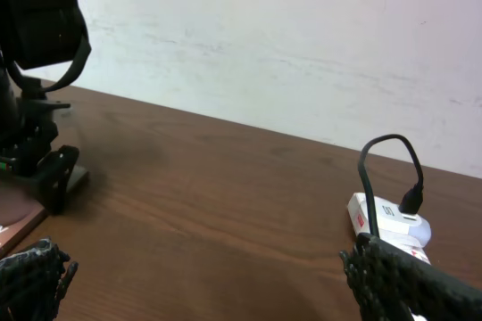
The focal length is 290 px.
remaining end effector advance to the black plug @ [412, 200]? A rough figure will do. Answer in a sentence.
In the pointing direction, the distance still to close between the jaws and the black plug @ [412, 200] is 191 millimeters.
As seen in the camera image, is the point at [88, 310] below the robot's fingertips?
Yes.
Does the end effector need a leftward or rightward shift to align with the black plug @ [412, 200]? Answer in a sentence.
For alignment with the black plug @ [412, 200], the direction of travel is right.
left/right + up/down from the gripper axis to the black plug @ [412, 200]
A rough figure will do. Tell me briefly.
You'd move 228 millimeters right and 96 millimeters down.
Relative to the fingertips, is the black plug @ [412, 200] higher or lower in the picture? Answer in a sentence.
The black plug @ [412, 200] is higher in the picture.
